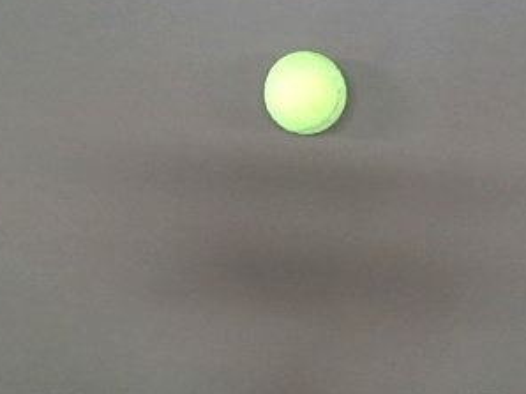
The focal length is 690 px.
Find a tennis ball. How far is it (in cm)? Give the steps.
Position in the image: (308, 94)
Edges: (263, 93), (346, 93)
Span in the image = 346 - 263 = 83 px
Actual span ≈ 6.5 cm
Depth = focal length × actual span / span in the image = 690 × 6.5 / 83 = 54.0 cm
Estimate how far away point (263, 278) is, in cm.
61.8
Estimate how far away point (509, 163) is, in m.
0.581
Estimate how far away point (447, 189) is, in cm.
58.9
